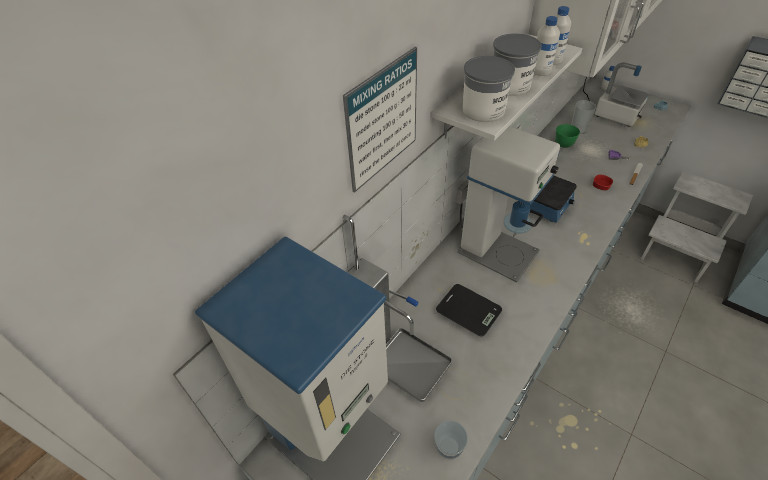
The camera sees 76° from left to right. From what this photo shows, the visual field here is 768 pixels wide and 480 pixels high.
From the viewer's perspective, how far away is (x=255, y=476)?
60.87 inches

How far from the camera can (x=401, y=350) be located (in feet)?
6.02

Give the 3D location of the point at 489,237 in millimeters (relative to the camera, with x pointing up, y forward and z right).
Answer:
(11, 2072, 448)

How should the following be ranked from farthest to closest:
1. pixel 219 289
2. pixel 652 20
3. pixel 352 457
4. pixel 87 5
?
pixel 652 20 → pixel 352 457 → pixel 219 289 → pixel 87 5

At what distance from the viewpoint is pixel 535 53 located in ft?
5.10

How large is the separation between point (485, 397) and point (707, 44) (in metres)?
2.36

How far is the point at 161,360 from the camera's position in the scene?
1087 mm

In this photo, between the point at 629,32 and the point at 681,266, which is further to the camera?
the point at 681,266

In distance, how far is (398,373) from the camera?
1.77 metres

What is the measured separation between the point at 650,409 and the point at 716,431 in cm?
30.9

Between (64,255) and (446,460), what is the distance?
1252mm

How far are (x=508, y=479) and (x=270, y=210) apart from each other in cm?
189.8

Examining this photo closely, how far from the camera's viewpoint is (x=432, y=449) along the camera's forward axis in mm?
1586

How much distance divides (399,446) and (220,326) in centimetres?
83.3

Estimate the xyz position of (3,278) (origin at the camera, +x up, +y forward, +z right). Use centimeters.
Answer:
(-5.8, 73.6, -57.4)

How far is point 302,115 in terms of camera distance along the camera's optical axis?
3.663ft

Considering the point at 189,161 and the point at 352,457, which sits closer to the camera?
the point at 189,161

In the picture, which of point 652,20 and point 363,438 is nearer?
point 363,438

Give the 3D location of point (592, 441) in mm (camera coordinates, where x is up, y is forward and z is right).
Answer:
(-1010, 2446, 1045)

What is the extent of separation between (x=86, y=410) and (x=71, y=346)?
0.18 m

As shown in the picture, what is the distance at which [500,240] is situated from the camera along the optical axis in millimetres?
2191

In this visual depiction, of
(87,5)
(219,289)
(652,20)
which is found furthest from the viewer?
(652,20)

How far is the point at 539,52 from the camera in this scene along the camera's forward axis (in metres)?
1.69
